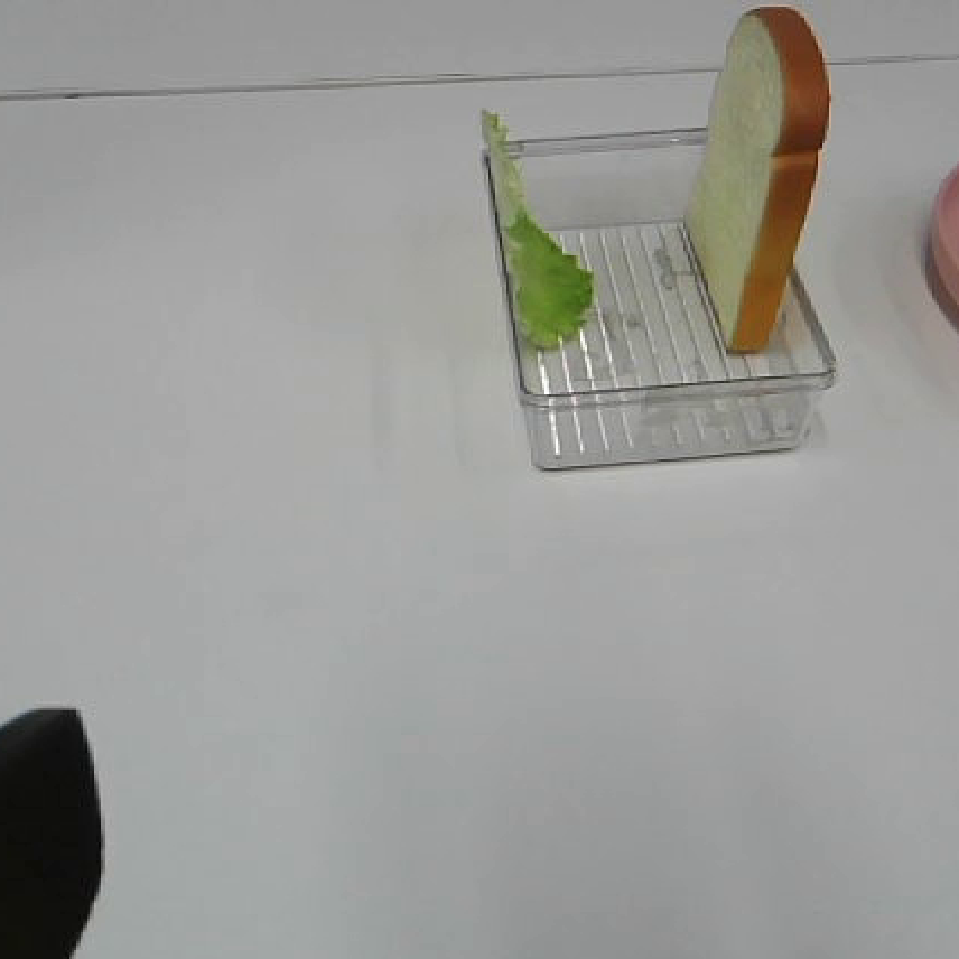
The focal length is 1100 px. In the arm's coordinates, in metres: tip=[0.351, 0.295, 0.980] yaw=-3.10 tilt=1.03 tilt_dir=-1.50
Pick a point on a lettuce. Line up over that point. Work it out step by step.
Lettuce: pixel (552, 285)
Spot straight below the gripper: below the image
Gap right in the image ≈ -0.001 m
Gap up in the image ≈ 0.345 m
Image right, in the arm's axes = (cos(yaw), sin(yaw)) = (cos(-3.10), sin(-3.10)) = (-0.999, -0.042)
Image up, in the arm's axes = (-sin(yaw), cos(yaw)) = (0.042, -0.999)
Move = gap right * image right + gap up * image up = -0.001 * (-0.999, -0.042) + 0.345 * (0.042, -0.999) = (0.015, -0.345) m
Target = tip + move = (0.351, 0.295) + (0.015, -0.345) = (0.366, -0.050) m
Length of the move = sqrt(0.015^2 + (-0.345)^2) = 0.345 m
Lined up already (within 0.02 m)? 0.345 >= 0.02, so no
